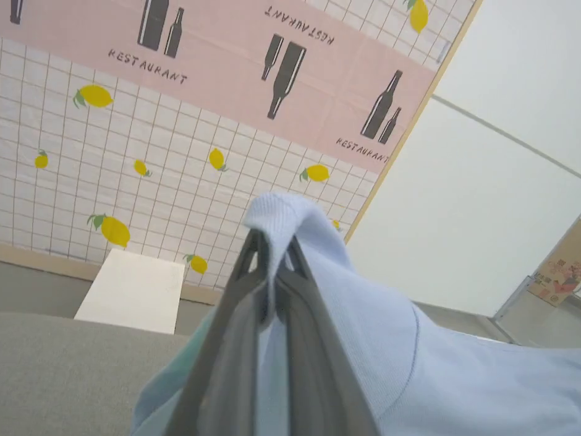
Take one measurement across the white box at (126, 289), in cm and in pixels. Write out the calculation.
Physical size ≈ 20.6 cm
Edge pixels: (92, 283), (179, 299)
Size in pixels = sqrt((179 - 92)^2 + (299 - 283)^2) = 88 px
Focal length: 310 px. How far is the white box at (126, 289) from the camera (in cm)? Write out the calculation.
Depth = focal length * physical size / size in pixels = 310 * 20.6 / 88 = 72.6 cm
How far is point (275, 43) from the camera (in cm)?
65.6
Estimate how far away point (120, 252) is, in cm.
84.2
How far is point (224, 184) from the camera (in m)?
0.793
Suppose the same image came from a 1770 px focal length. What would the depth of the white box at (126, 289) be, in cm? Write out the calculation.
Depth = focal length * physical size / size in pixels = 1770 * 20.6 / 88 = 414.3 cm
